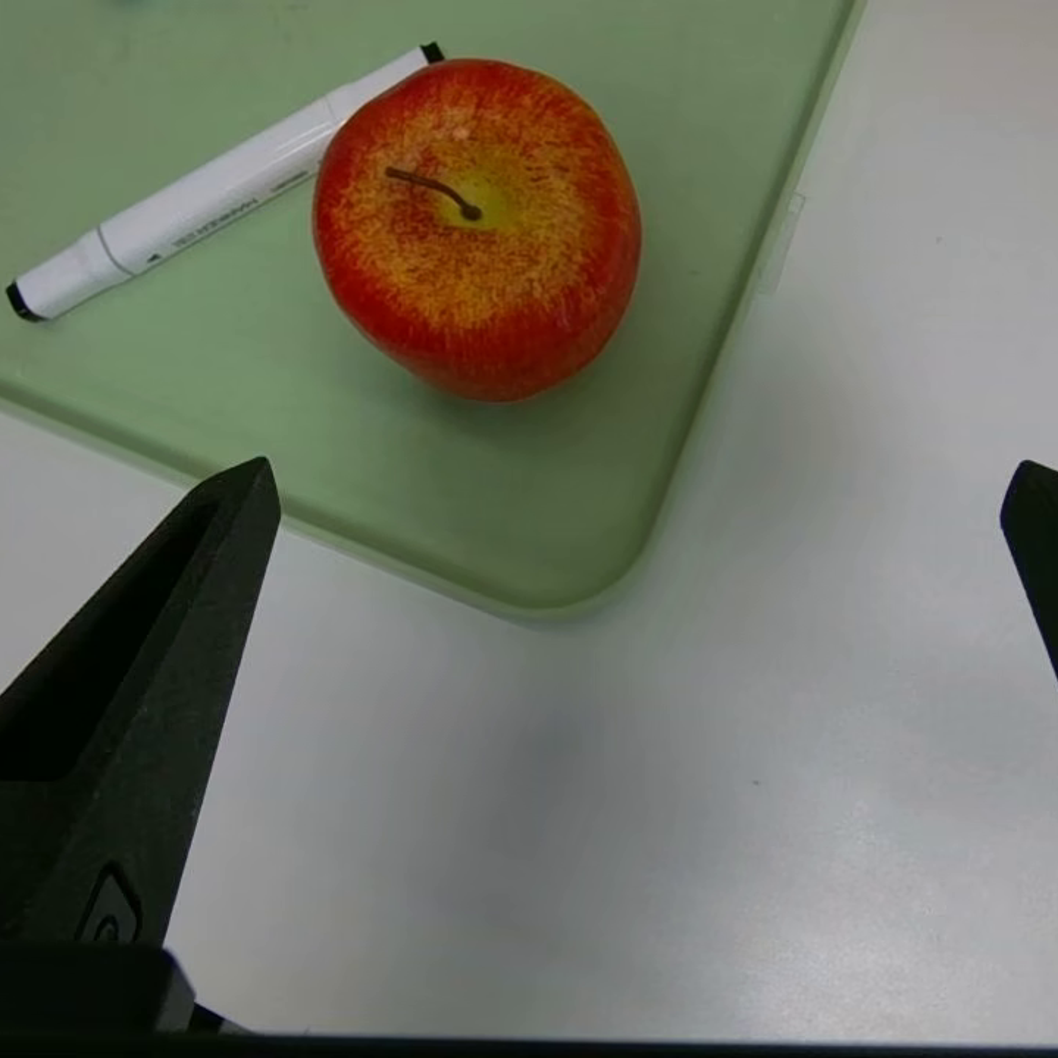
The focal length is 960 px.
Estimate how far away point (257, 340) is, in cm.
29.1
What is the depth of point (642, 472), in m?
0.268
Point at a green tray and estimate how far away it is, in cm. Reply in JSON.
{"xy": [72, 97], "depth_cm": 30.9}
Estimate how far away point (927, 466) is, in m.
0.258
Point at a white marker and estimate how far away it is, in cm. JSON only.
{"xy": [275, 159], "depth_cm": 28.0}
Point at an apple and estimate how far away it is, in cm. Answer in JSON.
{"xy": [478, 200], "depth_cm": 21.8}
